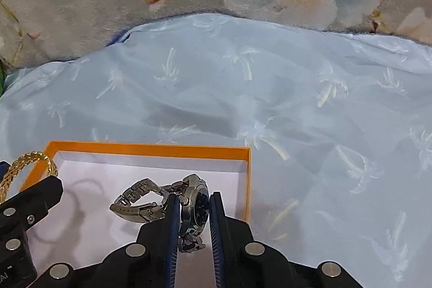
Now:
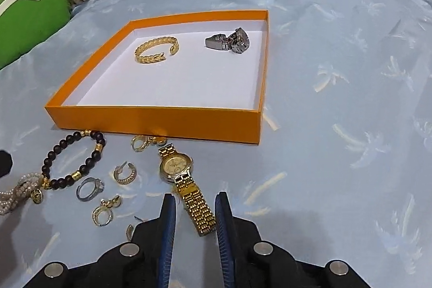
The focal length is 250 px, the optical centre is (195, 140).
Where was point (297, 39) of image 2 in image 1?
hidden
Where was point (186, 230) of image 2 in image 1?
out of view
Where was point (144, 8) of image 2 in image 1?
[67, 114]
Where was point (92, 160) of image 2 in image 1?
out of view
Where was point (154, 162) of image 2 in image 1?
out of view
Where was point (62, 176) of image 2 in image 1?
out of view
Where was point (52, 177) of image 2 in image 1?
out of view
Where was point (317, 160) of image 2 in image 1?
out of view
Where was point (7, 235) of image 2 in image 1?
out of view
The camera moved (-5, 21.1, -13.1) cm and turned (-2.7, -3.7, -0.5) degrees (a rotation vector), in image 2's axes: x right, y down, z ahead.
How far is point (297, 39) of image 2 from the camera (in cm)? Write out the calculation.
In image 1: hidden, so can't triangulate
Depth by eye: about 27.3 cm
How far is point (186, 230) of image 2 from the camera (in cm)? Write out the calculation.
In image 1: out of view, so can't triangulate
Depth by eye: about 14.5 cm
